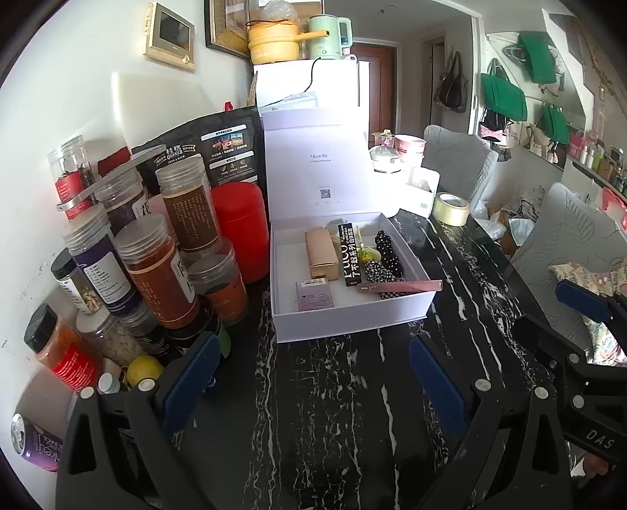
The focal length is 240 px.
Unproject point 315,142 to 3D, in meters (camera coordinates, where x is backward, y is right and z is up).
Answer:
(-0.471, 0.007, 0.266)

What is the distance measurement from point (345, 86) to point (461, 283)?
3.109ft

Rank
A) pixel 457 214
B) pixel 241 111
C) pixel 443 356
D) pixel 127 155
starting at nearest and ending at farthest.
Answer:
pixel 443 356 → pixel 127 155 → pixel 241 111 → pixel 457 214

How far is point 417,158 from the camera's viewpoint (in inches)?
21.43

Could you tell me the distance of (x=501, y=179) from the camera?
163.6 cm

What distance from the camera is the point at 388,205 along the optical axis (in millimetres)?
525

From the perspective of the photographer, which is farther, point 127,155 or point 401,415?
point 127,155

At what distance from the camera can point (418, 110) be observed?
8.327 feet

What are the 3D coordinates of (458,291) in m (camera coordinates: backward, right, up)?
(-0.366, 0.257, -0.046)

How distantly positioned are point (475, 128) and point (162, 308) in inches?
88.13

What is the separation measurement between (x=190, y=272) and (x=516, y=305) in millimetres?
538

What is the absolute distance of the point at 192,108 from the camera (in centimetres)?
46.0

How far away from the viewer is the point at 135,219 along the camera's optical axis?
0.672 ft

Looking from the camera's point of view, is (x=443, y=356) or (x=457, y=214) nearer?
(x=443, y=356)

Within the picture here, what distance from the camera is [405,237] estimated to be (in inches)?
19.35

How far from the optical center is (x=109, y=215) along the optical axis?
0.180 meters

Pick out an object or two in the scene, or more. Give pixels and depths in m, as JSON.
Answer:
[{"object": "open white box", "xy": [353, 320], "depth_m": 0.305}, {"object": "gold box", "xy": [321, 254], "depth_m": 0.386}, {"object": "red canister", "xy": [239, 232], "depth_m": 0.334}, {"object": "small purple box", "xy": [314, 296], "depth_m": 0.351}, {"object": "tape roll", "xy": [451, 209], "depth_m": 0.510}, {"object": "pink pen", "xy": [400, 287], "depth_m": 0.322}]

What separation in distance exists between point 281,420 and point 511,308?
418 mm
